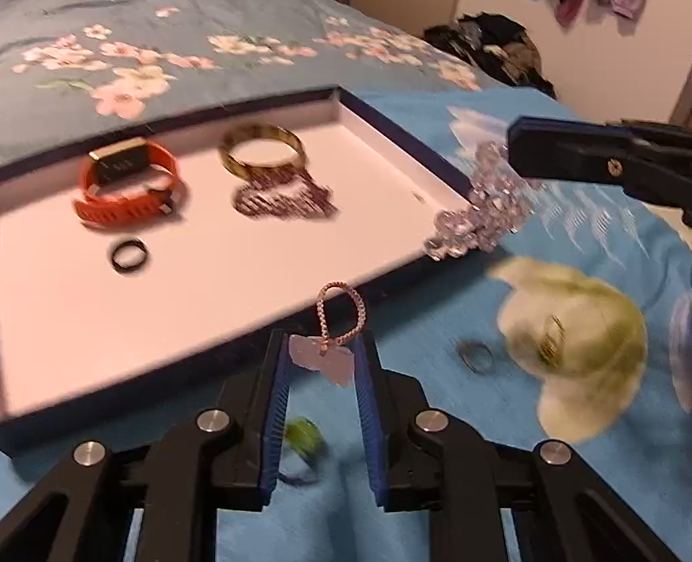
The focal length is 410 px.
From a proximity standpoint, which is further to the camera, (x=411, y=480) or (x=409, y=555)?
(x=409, y=555)

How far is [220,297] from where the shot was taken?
198 mm

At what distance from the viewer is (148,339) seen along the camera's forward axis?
174 millimetres

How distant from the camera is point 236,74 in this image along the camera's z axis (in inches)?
20.98

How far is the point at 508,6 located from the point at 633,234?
1.693 meters

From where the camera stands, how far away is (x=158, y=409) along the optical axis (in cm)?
15.3

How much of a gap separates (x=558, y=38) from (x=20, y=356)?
1.870 m

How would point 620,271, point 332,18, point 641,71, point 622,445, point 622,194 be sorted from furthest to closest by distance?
point 641,71 → point 332,18 → point 622,194 → point 620,271 → point 622,445

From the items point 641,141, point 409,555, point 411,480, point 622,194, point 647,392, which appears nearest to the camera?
point 411,480

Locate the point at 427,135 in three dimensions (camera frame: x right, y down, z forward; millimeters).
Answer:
(74, -127, 342)

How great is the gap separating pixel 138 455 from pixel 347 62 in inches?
29.43

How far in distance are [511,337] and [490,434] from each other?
60 mm

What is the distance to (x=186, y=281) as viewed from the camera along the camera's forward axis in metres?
0.200

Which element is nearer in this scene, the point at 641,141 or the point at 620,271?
the point at 641,141

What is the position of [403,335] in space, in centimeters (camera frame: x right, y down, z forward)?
(2.9, 2.7, 20.2)

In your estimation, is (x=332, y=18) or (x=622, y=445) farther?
(x=332, y=18)

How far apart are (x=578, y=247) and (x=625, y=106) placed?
4.724 ft

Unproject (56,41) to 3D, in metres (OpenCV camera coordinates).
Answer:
(-0.527, -0.426, 0.514)

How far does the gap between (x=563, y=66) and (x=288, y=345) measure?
1782 millimetres

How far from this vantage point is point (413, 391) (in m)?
0.095

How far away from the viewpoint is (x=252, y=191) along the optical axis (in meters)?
0.249

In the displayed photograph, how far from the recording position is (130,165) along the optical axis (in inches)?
9.29

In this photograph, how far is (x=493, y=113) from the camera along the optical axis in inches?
16.22
